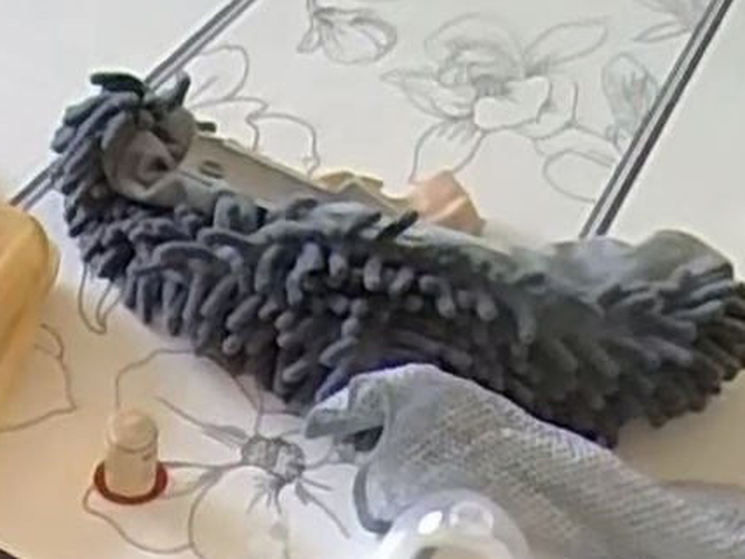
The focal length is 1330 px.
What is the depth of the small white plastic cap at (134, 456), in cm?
54.3
